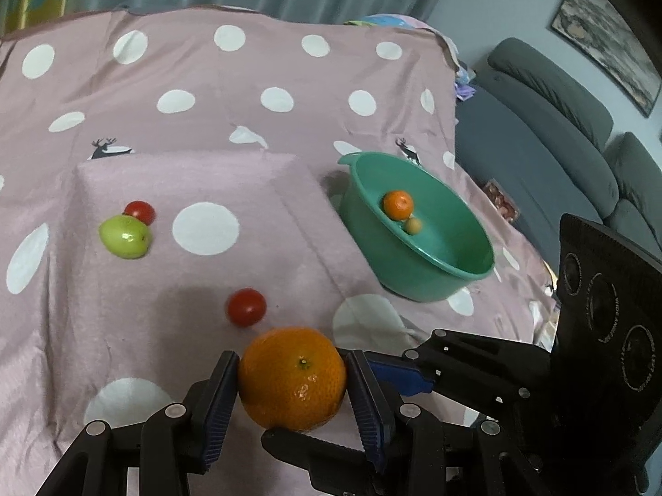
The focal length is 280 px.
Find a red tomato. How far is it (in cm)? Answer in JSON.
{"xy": [245, 306], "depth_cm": 20.8}
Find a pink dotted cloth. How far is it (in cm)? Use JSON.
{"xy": [206, 110], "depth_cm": 40.0}
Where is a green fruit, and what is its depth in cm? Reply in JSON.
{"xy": [126, 238], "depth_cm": 20.3}
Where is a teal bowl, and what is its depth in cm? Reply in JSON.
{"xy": [430, 283], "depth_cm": 25.2}
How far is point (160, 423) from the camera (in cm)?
6.9
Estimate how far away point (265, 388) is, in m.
0.097
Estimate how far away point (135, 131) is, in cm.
32.7
